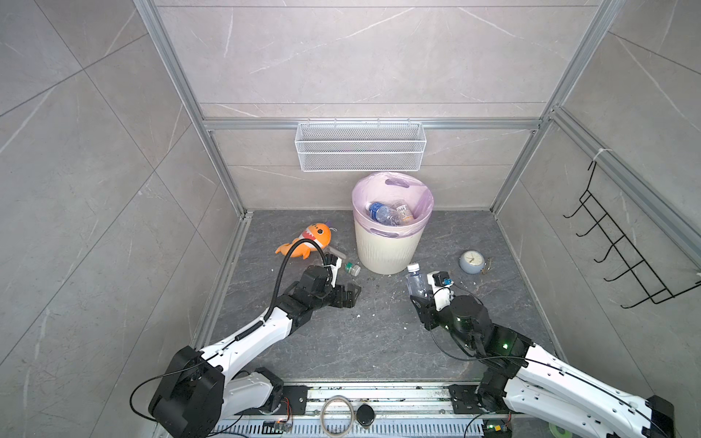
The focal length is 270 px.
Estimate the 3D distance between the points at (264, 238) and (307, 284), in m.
0.570
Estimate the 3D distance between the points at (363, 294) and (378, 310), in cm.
7.7
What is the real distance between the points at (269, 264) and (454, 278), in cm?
72.2
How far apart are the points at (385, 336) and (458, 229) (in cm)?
57.4
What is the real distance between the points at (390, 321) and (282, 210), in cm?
68.8
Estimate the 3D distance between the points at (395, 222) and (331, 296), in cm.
34.2
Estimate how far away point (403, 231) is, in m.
0.788
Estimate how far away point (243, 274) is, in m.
1.029
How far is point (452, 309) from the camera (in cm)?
56.3
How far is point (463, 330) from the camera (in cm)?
57.0
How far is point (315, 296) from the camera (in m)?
0.683
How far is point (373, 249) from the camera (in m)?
0.890
